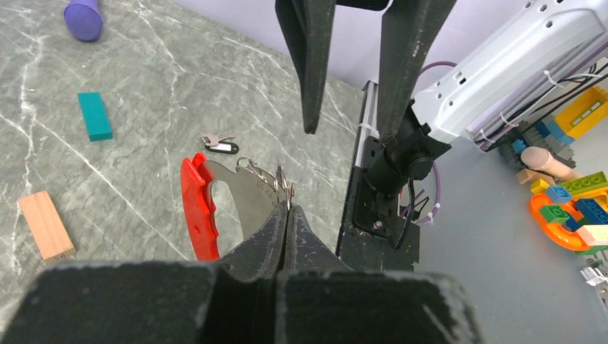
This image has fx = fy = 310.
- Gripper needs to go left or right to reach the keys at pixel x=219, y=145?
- Looks like left.
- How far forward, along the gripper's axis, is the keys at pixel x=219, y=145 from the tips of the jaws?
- The keys at pixel x=219, y=145 is 234mm ahead.
